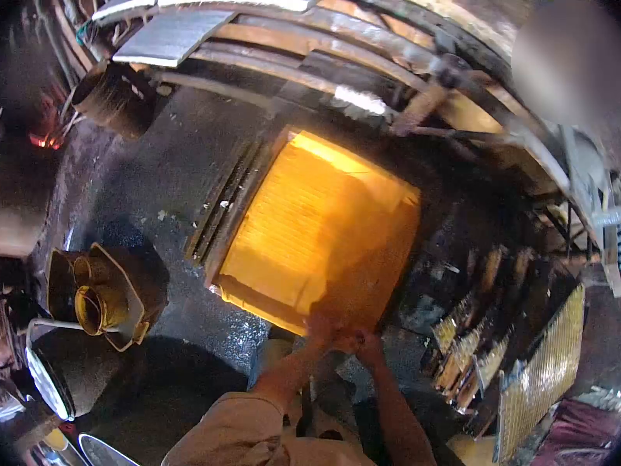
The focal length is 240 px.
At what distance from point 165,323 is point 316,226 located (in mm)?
1127

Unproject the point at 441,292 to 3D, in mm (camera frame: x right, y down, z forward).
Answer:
(779, 354, 1241)

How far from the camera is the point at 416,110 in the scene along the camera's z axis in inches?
24.38

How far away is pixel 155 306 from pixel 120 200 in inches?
28.75

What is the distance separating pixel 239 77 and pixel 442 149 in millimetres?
1310

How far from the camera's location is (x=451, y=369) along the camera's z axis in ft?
1.977

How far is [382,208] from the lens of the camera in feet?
2.372

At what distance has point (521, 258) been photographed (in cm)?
51.7

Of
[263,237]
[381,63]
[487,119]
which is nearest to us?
[263,237]

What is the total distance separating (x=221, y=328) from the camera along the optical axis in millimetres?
1182

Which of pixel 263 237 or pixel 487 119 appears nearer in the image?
pixel 263 237

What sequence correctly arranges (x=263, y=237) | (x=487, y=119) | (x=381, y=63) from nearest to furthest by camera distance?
1. (x=263, y=237)
2. (x=381, y=63)
3. (x=487, y=119)

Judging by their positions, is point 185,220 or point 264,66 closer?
point 264,66

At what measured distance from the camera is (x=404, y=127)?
0.713 metres

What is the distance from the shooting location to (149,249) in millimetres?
1195

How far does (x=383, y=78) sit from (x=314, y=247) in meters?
1.002

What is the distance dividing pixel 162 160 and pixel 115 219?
0.518 metres

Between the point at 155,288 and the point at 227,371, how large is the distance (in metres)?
0.653

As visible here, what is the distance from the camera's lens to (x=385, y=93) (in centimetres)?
105.0

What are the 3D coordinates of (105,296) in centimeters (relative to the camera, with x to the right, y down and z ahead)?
(-100.0, 30.3, 81.2)

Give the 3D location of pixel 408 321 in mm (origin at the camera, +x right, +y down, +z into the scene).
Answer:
(550, 498, 1199)

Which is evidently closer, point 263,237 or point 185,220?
point 263,237

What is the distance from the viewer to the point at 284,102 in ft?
3.131
